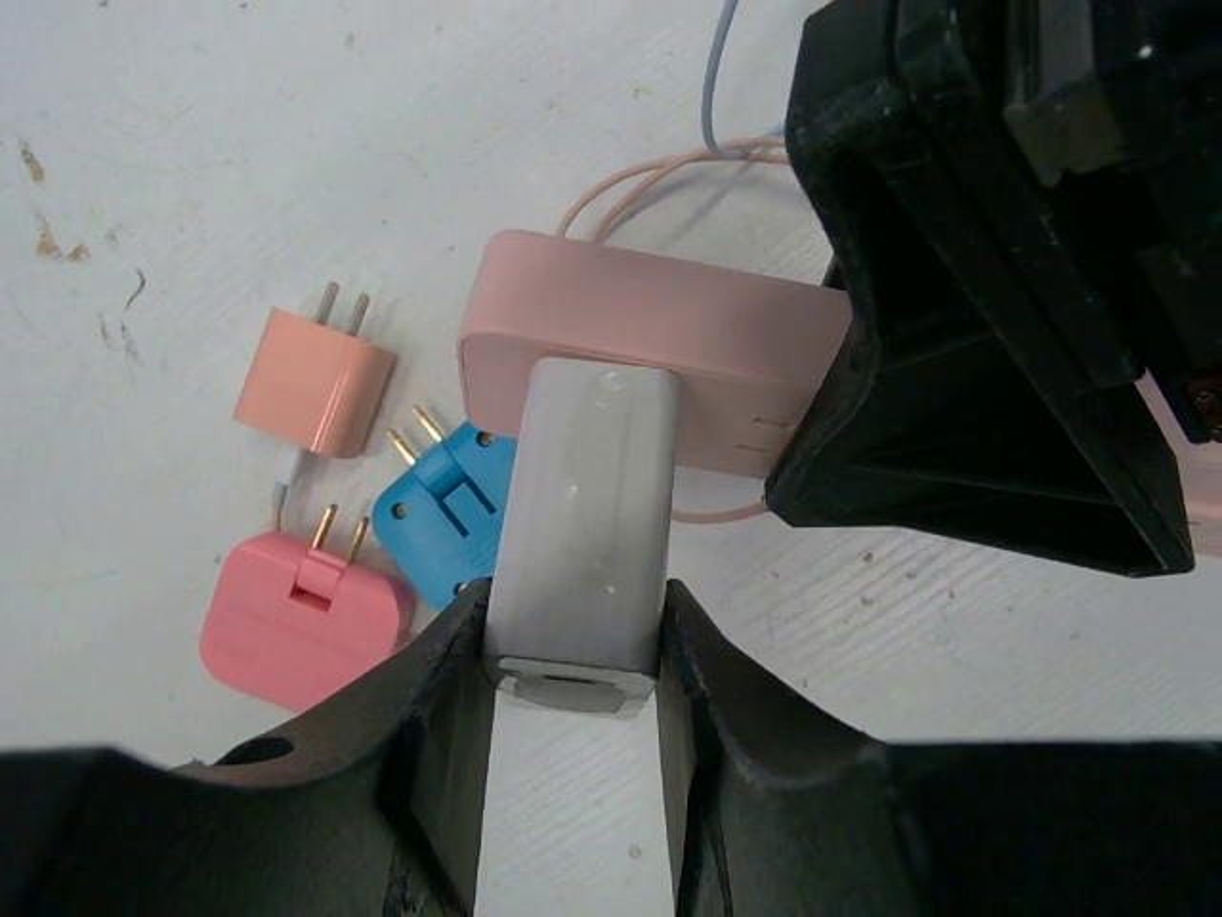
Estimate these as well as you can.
In real life, the white plug block @ column 579, row 583 is about 2.4 inches long.
Given the pink charger @ column 302, row 619 and the white plug block @ column 579, row 583, the farther one from the lens is the pink charger.
The white plug block @ column 579, row 583 has a width of 1.1 inches.
Measured in 3D, the distance from the white plug block @ column 579, row 583 to the blue adapter @ column 440, row 520 is 6.0 inches.
